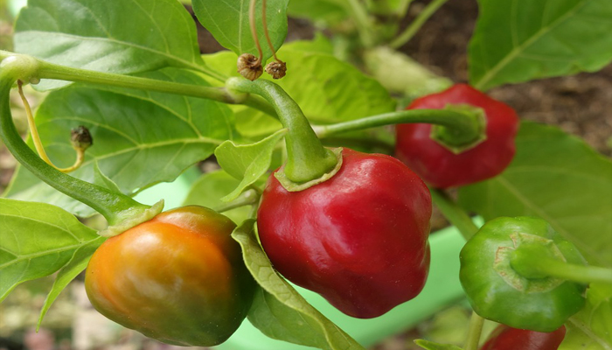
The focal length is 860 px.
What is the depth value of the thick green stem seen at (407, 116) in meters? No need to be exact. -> Roughly 0.25m
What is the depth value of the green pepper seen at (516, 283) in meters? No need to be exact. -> Roughly 0.21m
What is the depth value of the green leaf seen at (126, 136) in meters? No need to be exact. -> Roughly 0.27m
